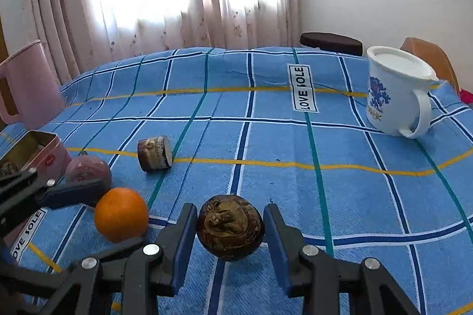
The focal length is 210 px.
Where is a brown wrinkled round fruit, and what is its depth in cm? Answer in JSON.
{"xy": [230, 228], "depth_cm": 10.8}
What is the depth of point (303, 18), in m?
1.97
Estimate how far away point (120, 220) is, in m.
0.13
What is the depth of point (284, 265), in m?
0.07
